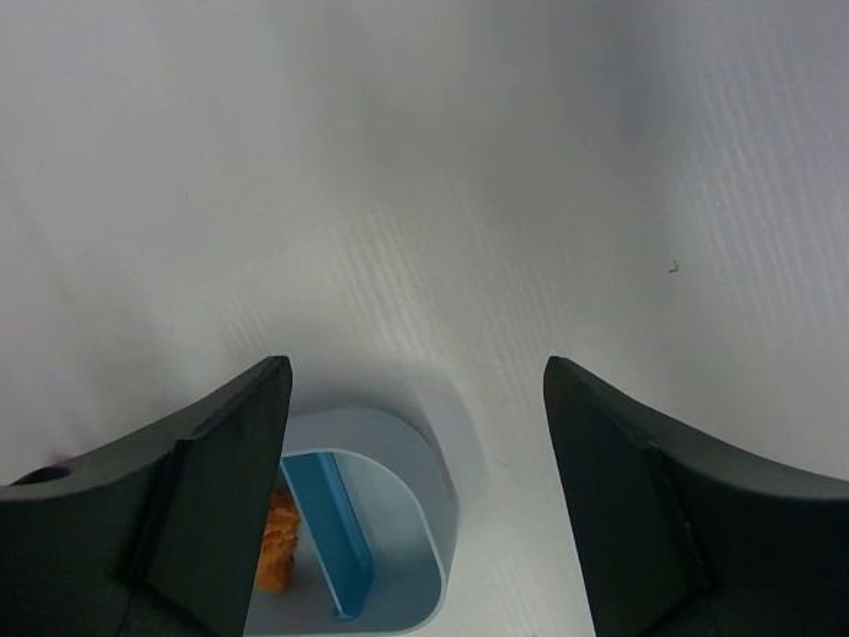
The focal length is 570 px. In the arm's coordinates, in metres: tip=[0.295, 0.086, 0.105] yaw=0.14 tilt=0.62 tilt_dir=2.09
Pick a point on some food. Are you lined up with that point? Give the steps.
Food: pixel (280, 536)
Going straight down, the gripper lands at: (474, 279)
Gap right in the picture ≈ -0.094 m
Gap up in the picture ≈ -0.136 m
Picture right, in the arm's axes = (cos(yaw), sin(yaw)) = (cos(0.14), sin(0.14)) = (0.990, 0.140)
Picture up, in the arm's axes = (-sin(yaw), cos(yaw)) = (-0.140, 0.990)
Move = gap right × picture right + gap up × picture up = -0.094 × (0.990, 0.140) + (-0.136) × (-0.140, 0.990) = (-0.074, -0.148) m
Target = tip + move = (0.295, 0.086) + (-0.074, -0.148) = (0.221, -0.062) m
Length of the move = √((-0.074)² + (-0.148)²) = 0.165 m
Lined up (within 0.02 m)? 0.165 ≥ 0.02, so no
